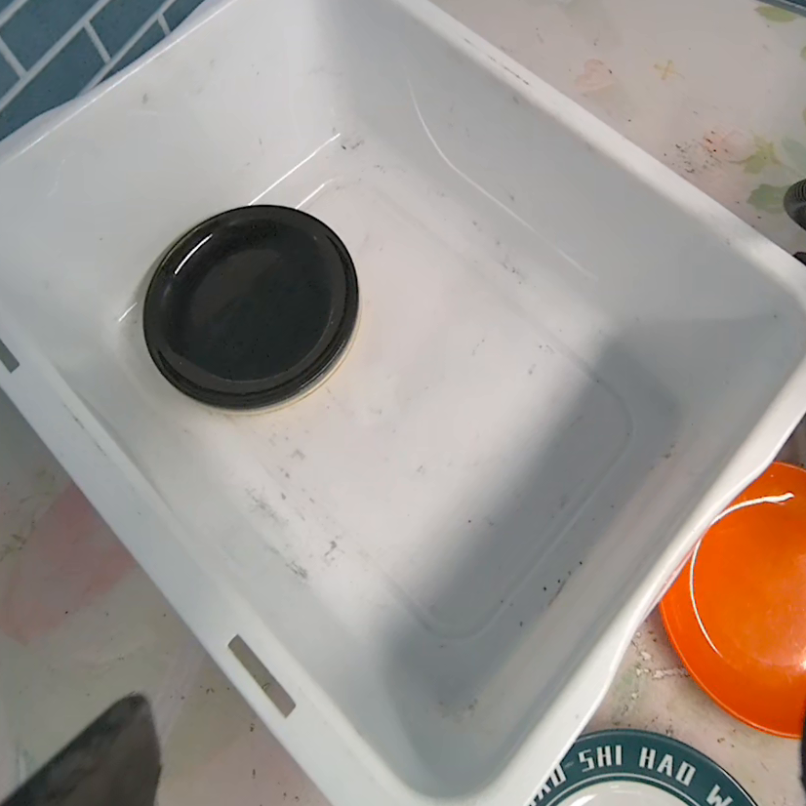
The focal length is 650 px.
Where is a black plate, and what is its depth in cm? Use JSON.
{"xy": [250, 304], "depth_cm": 47.7}
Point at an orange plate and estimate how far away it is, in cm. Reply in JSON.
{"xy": [784, 601], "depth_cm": 41.3}
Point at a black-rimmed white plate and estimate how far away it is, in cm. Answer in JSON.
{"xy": [640, 805], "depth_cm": 36.7}
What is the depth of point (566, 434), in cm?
45.5
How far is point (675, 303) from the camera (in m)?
0.413
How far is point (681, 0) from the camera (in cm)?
62.6
